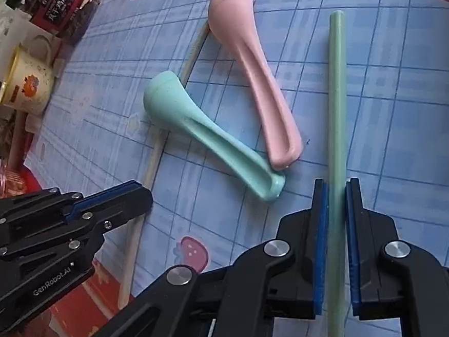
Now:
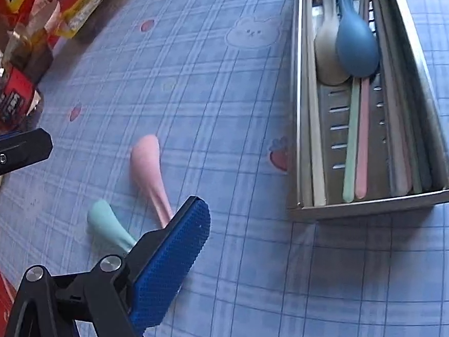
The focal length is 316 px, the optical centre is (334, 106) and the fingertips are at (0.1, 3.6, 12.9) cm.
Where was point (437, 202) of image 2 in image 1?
out of view
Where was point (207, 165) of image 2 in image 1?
[327, 2]
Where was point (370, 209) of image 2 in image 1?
out of view
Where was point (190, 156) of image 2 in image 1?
out of view
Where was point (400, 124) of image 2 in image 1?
out of view
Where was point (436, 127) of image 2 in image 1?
out of view
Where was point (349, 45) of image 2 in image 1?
out of view
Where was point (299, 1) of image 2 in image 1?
out of view
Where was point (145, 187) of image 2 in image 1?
[230, 43]
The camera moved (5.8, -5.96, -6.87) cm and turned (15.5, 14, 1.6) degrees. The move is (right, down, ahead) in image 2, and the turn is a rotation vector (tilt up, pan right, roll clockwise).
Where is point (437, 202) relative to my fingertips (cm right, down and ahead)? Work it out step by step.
In image 1: out of view, so can't triangulate
Estimated depth ~ 16.2 cm
Right of the camera ~ 5.7 cm
Down from the camera ~ 5.3 cm
From the fingertips = (right, down, depth) - fingertips = (5.7, 5.3, 16.2) - (0.1, 3.6, 12.9) = (5.6, 1.7, 3.3) cm
Would the fingertips close on that exact spot? no
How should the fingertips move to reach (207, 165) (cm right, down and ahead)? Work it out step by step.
In image 1: (327, 2)
Lens distortion: too large to triangulate
Estimated depth ~ 24.7 cm
Right of the camera ~ -10.7 cm
Down from the camera ~ 4.9 cm
From the fingertips = (right, down, depth) - fingertips = (-10.7, 4.9, 24.7) - (0.1, 3.6, 12.9) = (-10.8, 1.3, 11.8) cm
Would the fingertips close on that exact spot? no
